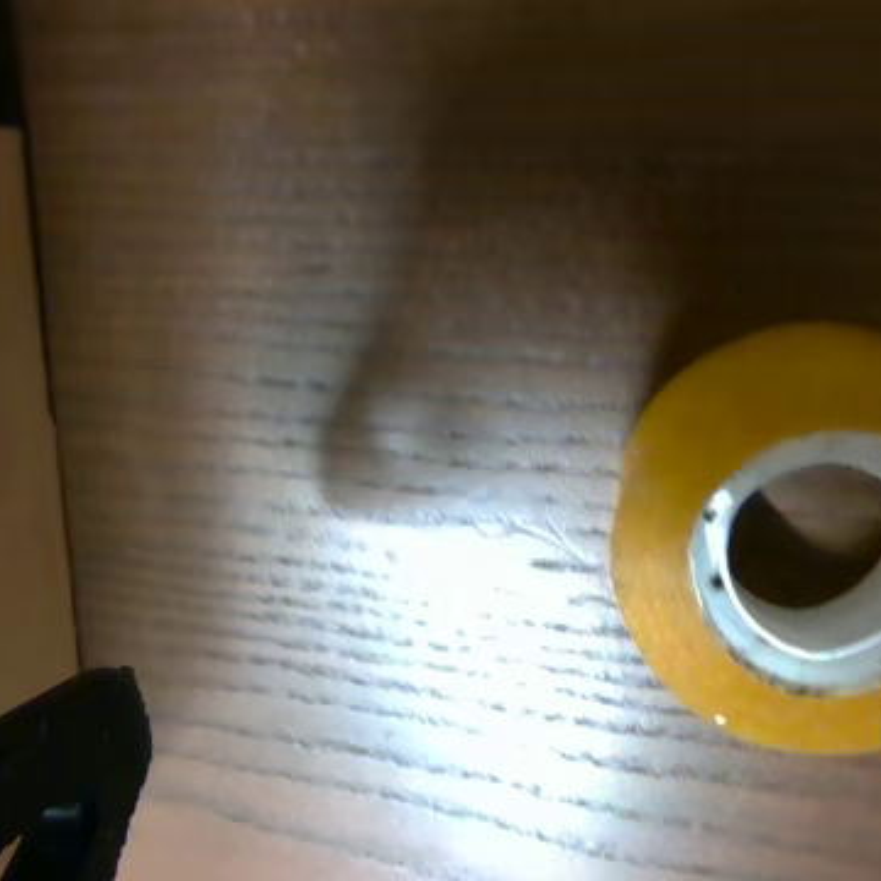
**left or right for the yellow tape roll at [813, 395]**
right

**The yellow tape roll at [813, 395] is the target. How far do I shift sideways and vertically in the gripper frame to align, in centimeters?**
3.7 centimetres to the right and 3.7 centimetres up

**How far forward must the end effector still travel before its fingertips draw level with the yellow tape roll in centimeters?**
1.6 centimetres

